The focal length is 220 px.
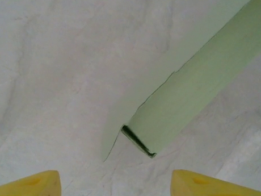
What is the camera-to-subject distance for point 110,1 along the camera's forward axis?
0.865 feet

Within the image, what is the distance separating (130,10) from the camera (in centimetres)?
26.4

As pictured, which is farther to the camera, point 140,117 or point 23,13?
point 23,13

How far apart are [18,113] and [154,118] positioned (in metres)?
0.173

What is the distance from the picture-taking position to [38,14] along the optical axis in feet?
0.849

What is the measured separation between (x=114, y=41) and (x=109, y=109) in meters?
0.080

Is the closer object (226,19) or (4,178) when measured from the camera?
(226,19)

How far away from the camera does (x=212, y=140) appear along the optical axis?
255mm

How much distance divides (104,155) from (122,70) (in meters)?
0.098

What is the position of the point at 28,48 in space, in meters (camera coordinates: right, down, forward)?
(-0.121, -0.059, 0.255)

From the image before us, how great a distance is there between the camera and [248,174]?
25.4 centimetres

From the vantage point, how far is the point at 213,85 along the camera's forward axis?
16.0 centimetres

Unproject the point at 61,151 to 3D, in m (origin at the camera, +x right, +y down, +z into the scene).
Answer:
(-0.079, 0.060, 0.247)

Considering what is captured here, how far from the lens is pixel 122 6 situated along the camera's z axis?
0.264 metres

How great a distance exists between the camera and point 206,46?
152 mm

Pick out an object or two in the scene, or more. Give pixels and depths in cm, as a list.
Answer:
- paper box (202, 84): 15.8 cm

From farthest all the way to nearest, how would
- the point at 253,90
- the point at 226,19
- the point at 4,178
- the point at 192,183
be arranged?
the point at 253,90 → the point at 4,178 → the point at 226,19 → the point at 192,183
